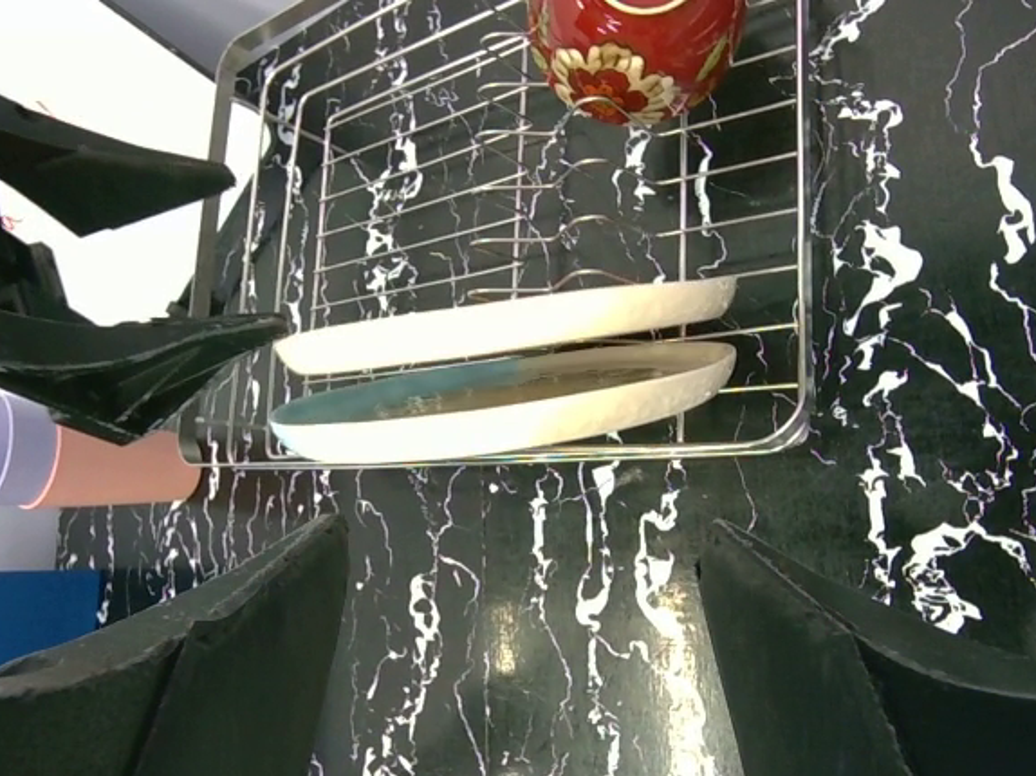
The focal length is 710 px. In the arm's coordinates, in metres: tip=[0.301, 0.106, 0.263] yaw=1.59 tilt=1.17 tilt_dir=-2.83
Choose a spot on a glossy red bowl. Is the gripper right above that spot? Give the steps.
Glossy red bowl: pixel (632, 62)
Going straight down, the gripper lands at: (802, 564)
Error right in the picture ≈ -0.032 m
Error up in the picture ≈ 0.235 m
Picture right, in the arm's axes = (cos(yaw), sin(yaw)) = (cos(1.59), sin(1.59)) = (-0.019, 1.000)
Picture up, in the arm's axes = (-sin(yaw), cos(yaw)) = (-1.000, -0.019)
Move = error right × picture right + error up × picture up = -0.032 × (-0.019, 1.000) + 0.235 × (-1.000, -0.019) = (-0.234, -0.036) m
Target = tip + move = (0.301, 0.106) + (-0.234, -0.036) = (0.067, 0.070) m
Distance to move = √((-0.234)² + (-0.036)²) = 0.237 m
Lined up (within 0.02 m)? 0.237 ≥ 0.02, so no
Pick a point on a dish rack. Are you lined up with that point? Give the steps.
Dish rack: pixel (443, 184)
Going straight down, the gripper lands at: (802, 564)
Error right in the picture ≈ -0.227 m
Error up in the picture ≈ 0.283 m
Picture right, in the arm's axes = (cos(yaw), sin(yaw)) = (cos(1.59), sin(1.59)) = (-0.019, 1.000)
Picture up, in the arm's axes = (-sin(yaw), cos(yaw)) = (-1.000, -0.019)
Move = error right × picture right + error up × picture up = -0.227 × (-0.019, 1.000) + 0.283 × (-1.000, -0.019) = (-0.279, -0.232) m
Target = tip + move = (0.301, 0.106) + (-0.279, -0.232) = (0.022, -0.126) m
Distance to move = √((-0.279)² + (-0.232)²) = 0.363 m
Lined up (within 0.02 m)? 0.363 ≥ 0.02, so no
